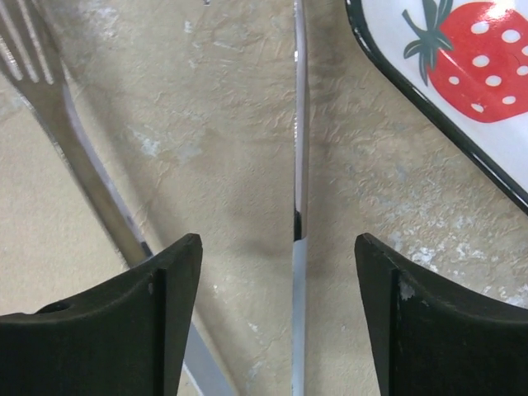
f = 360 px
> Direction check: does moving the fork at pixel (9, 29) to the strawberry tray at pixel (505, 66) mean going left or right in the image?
right
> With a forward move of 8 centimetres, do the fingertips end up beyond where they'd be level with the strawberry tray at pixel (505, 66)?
yep
